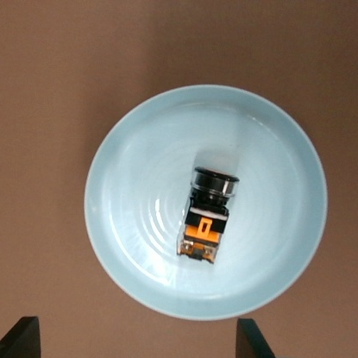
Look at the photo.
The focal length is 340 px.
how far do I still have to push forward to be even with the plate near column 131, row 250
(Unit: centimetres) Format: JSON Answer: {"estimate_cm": 12}
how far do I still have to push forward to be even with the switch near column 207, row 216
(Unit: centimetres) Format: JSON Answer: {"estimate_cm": 8}
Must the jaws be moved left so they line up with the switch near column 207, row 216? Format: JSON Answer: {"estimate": false}
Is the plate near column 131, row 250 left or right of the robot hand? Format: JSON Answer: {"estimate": "left"}
